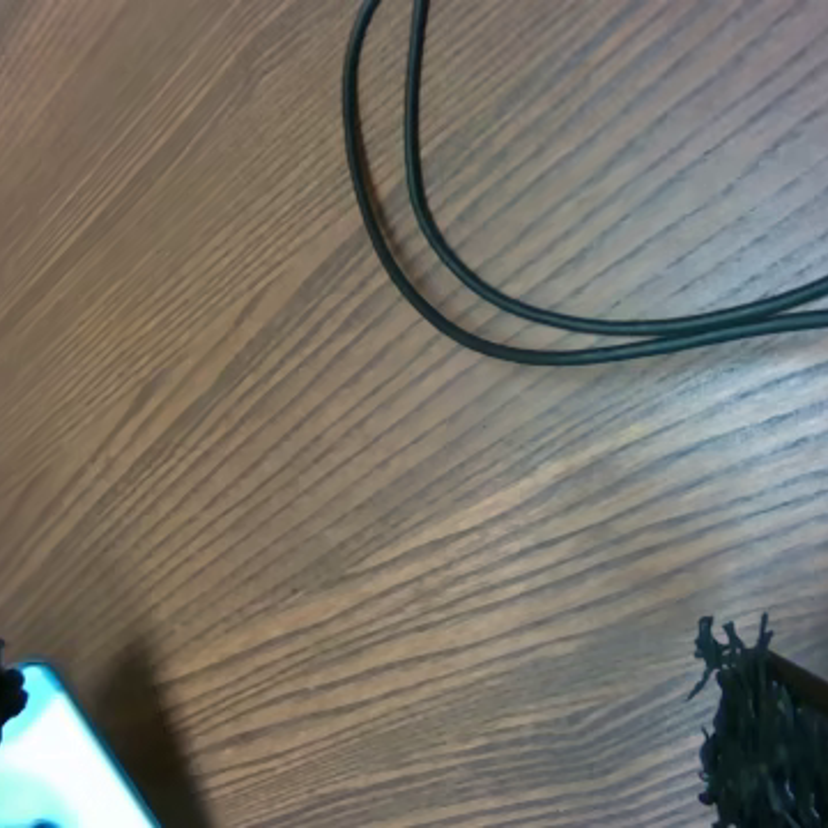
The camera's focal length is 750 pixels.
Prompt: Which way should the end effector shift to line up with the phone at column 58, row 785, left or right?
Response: left

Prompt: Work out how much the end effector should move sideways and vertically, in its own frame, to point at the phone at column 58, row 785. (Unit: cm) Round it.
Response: left: 13 / down: 19

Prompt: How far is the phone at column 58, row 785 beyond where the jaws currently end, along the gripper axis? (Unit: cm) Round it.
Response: 14

